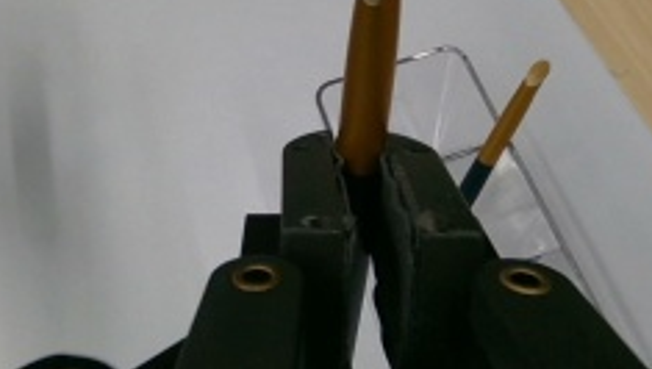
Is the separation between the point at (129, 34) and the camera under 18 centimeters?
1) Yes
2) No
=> 2)
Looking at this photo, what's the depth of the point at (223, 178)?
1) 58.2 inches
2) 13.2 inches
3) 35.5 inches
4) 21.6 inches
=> 2)
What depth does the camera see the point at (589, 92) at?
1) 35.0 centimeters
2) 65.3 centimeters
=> 1)
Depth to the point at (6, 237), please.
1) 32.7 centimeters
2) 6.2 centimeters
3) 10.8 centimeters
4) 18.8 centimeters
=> 1)
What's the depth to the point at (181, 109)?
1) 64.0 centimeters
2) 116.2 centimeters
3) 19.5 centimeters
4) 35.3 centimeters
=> 4)
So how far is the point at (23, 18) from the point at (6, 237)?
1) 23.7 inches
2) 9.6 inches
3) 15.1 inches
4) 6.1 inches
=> 4)
